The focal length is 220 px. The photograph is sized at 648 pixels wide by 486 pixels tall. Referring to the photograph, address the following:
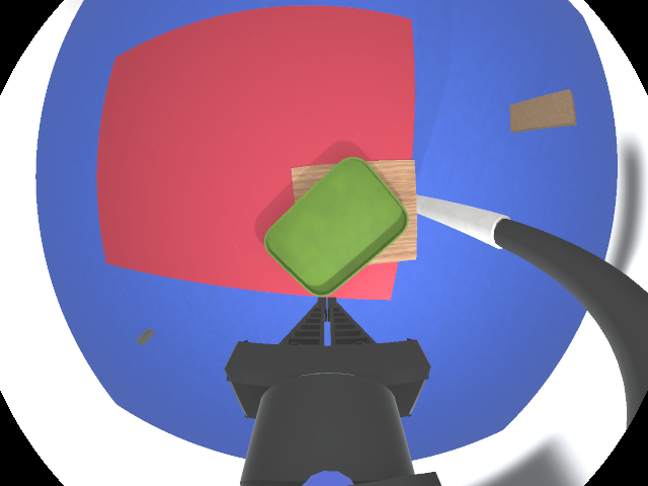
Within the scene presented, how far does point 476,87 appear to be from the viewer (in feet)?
3.367

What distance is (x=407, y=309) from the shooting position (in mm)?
1482

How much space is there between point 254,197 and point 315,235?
0.154 meters

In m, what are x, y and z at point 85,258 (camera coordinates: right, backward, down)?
(-2.636, -1.415, 0.173)

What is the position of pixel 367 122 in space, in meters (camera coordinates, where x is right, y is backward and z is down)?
(0.089, -0.407, -0.251)

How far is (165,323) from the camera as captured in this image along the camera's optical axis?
1.568m

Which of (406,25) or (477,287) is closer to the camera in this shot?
(406,25)

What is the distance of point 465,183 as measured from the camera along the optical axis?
1.229 metres

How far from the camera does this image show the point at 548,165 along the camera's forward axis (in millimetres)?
1140

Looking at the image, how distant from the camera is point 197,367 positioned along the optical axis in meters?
1.708

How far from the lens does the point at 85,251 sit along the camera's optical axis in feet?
4.567

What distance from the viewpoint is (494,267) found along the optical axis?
54.94 inches

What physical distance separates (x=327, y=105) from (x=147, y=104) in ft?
1.608

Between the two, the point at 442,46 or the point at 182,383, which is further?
the point at 182,383

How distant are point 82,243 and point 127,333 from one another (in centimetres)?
113.2

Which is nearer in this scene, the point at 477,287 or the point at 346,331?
the point at 346,331

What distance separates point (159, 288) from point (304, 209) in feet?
5.670
